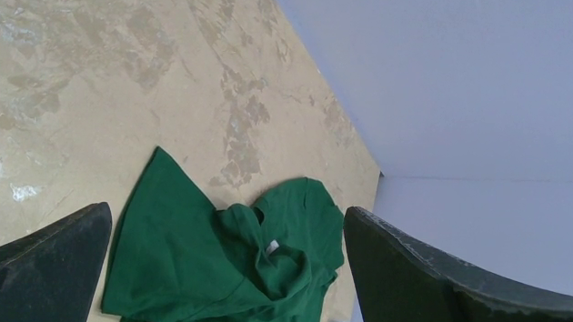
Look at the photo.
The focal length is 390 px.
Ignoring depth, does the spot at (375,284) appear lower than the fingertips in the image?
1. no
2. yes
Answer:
2
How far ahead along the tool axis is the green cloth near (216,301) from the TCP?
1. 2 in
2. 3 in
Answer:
2
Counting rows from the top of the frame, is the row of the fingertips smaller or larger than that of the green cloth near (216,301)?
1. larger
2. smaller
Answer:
2
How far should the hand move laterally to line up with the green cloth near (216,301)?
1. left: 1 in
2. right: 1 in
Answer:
1
